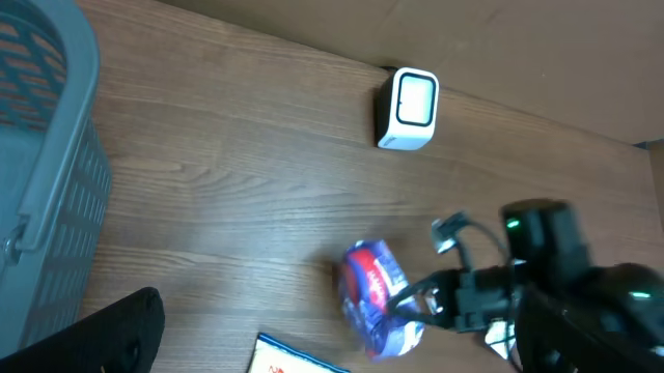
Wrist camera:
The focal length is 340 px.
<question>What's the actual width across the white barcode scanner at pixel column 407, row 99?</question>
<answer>0.105 meters</answer>
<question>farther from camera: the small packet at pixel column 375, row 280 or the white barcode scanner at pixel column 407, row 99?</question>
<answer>The white barcode scanner</answer>
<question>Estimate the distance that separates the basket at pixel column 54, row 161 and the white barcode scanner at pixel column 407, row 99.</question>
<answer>0.474 meters</answer>
